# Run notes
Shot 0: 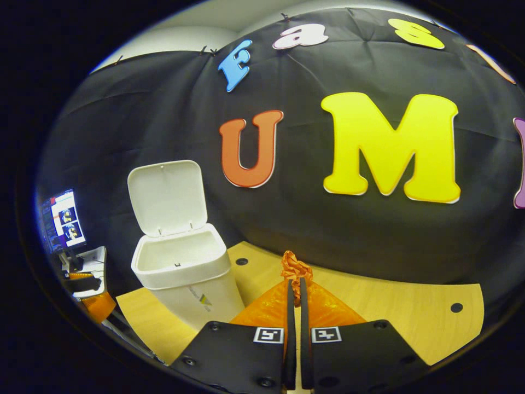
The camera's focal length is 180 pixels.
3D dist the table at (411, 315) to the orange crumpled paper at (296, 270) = 471 millimeters.
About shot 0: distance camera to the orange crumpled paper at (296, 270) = 140 millimeters.
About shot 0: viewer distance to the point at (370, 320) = 281 millimeters.
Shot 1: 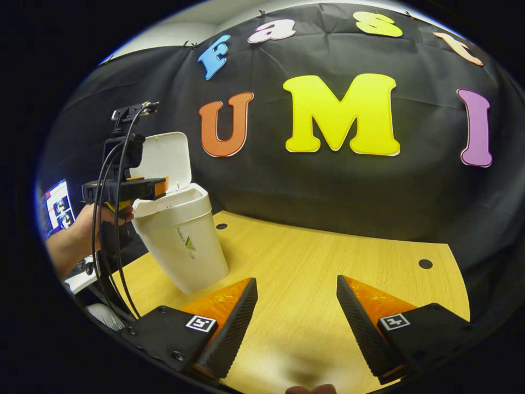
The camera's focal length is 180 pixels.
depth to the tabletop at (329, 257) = 482 millimeters.
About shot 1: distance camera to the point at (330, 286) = 371 millimeters.
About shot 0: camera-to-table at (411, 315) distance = 230 millimeters.
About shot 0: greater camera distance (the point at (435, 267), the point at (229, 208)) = The point at (229, 208).
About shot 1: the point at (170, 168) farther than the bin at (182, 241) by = 141 millimeters.
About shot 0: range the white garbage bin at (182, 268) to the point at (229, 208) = 460 millimeters.
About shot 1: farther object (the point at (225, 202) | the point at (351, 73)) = The point at (225, 202).
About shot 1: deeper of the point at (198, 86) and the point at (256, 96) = The point at (198, 86).
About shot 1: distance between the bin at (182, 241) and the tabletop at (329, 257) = 421 millimeters.
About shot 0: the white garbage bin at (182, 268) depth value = 235 millimeters.
